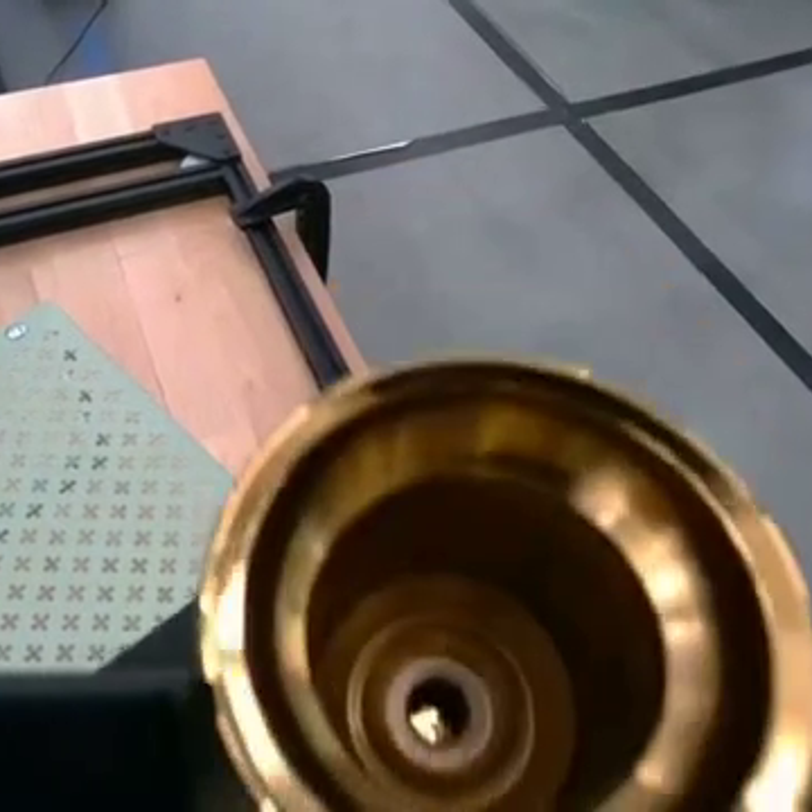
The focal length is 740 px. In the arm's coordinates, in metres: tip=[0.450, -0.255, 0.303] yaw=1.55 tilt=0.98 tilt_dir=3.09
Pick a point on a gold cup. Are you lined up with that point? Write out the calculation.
Gold cup: pixel (508, 634)
Going straight down, the gripper lands at: (409, 531)
Offset right in the picture ≈ 0.009 m
Offset up in the picture ≈ -0.020 m
Picture right, in the arm's axes = (cos(yaw), sin(yaw)) = (cos(1.55), sin(1.55)) = (0.021, 1.000)
Picture up, in the arm's axes = (-sin(yaw), cos(yaw)) = (-1.000, 0.021)
Move = offset right × picture right + offset up × picture up = 0.009 × (0.021, 1.000) + (-0.020) × (-1.000, 0.021) = (0.020, 0.009) m
New position = tip + move = (0.450, -0.255) + (0.020, 0.009) = (0.470, -0.246) m
Distance to move = √(0.020² + 0.009²) = 0.022 m
Lined up (within 0.02 m)? 0.022 ≥ 0.02, so no
